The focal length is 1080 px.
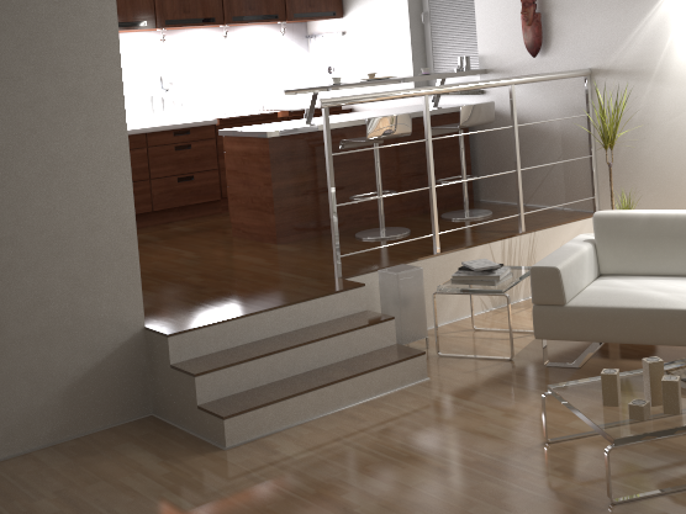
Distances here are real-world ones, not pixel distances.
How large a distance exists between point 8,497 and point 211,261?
256 centimetres

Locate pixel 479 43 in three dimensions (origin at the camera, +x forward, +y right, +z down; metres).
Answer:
(8.37, 1.07, -1.67)

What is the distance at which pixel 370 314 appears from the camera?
612 centimetres

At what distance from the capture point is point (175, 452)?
525 centimetres

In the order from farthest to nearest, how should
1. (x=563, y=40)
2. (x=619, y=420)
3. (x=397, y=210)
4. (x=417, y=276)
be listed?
1. (x=397, y=210)
2. (x=563, y=40)
3. (x=417, y=276)
4. (x=619, y=420)

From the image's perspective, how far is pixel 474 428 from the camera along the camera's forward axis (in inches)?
202

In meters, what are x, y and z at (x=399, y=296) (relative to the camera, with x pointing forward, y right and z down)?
(6.28, 0.32, 0.22)

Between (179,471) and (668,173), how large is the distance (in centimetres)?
385

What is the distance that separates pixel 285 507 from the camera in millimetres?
4529

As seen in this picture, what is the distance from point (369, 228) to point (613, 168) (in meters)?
1.81

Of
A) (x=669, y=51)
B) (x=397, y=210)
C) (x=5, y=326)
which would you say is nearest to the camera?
(x=5, y=326)

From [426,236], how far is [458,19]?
269 cm

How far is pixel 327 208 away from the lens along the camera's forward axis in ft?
25.8

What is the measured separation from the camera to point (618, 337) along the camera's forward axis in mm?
5491

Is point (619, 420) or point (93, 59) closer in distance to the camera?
point (619, 420)

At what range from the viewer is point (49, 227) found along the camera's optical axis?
17.7ft

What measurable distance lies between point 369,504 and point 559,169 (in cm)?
411

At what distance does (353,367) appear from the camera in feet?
18.7

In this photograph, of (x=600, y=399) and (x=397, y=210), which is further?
(x=397, y=210)

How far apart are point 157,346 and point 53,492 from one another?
937mm

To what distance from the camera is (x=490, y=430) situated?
5071 mm

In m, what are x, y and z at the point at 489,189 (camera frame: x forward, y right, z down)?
(8.61, 1.17, -0.53)

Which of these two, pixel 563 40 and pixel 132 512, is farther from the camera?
pixel 563 40
